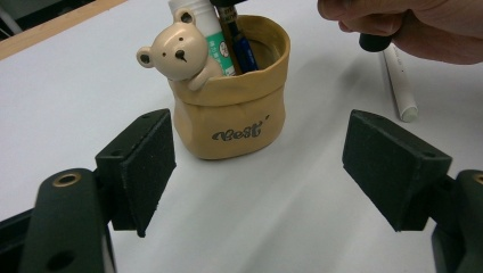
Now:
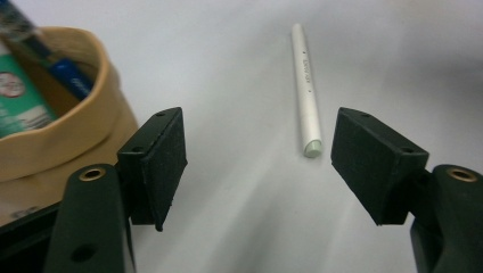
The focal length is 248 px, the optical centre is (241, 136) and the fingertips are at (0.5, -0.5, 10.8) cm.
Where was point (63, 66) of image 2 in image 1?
[244, 41]
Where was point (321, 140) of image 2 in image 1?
[416, 108]
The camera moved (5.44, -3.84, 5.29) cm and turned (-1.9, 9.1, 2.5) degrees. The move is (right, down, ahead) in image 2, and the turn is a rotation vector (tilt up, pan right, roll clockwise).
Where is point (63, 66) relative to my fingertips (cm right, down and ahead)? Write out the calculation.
Same point in image 1: (244, 41)
Lens distortion: small
Corrected for the turn = (244, 41) rotated by (1.9, -9.1, -2.5) degrees = (200, 31)
Parallax in x = 200 - 63 = 137 px
Pixels from centre = 200 - 241 = -41 px
Depth = (focal length · move right - pixels from centre · move ahead) / parallax = (248 · 5.44 - (-41) · 5.29) / 137 = (1349.12 - (-216.89)) / 137 = 1566.01 / 137 = 11.4 cm
Right of the camera ≈ -8.3 cm
Down from the camera ≈ -3.3 cm
Offset = (right, down, depth) - fingertips = (-8.3, -3.3, 11.4) - (0.5, -0.5, 10.8) = (-8.8, -2.8, 0.6) cm
If I closed now, would that point be between the fingertips? no
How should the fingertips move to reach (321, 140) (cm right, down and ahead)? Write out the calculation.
Same point in image 1: (416, 108)
Lens distortion: small
Corrected for the turn = (416, 108) rotated by (1.9, -9.1, -2.5) degrees = (362, 96)
Parallax in y = 96 - 140 = -44 px
Pixels from centre = 96 - 136 = -40 px
Depth = (focal length · move down - pixels from centre · move ahead) / parallax = (248 · (-3.84) - (-40) · 5.29) / (-44) = (-952.32 - (-211.6)) / (-44) = -740.72 / (-44) = 16.8 cm
Right of the camera = (x - centre x) · depth / focal length = (321 - 241) · 16.8 / 248 = 5.4 cm
Down from the camera = (y - centre y) · depth / focal length = (140 - 136) · 16.8 / 248 = 0.3 cm
Offset = (right, down, depth) - fingertips = (5.4, 0.3, 16.8) - (0.5, -0.5, 10.8) = (4.9, 0.8, 6.0) cm
If I closed now, would that point be between the fingertips? no
